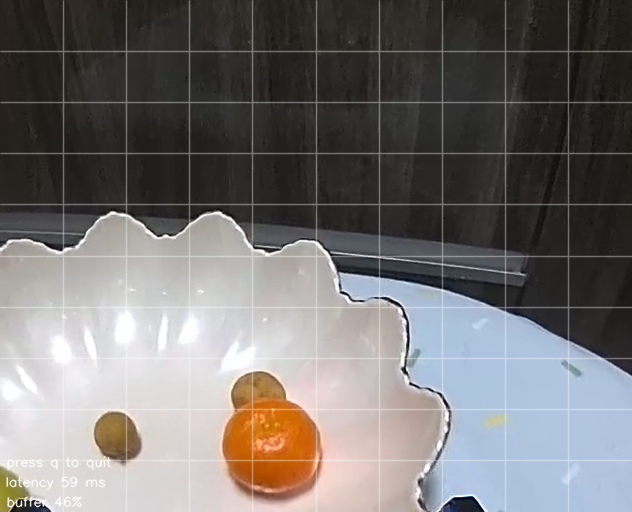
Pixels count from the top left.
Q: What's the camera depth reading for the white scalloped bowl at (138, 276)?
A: The depth is 34.7 cm.
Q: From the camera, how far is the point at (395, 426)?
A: Its depth is about 26.3 cm.
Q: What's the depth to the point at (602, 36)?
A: Close to 40.6 cm.
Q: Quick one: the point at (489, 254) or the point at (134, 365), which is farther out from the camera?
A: That would be the point at (489, 254).
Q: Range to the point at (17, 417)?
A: Depth: 30.2 cm.
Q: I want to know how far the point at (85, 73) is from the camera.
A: It's about 47.7 cm away.
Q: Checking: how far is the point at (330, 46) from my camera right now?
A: Estimated at 44.8 cm.
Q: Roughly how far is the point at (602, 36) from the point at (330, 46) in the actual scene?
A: My estimate is 21.0 cm.
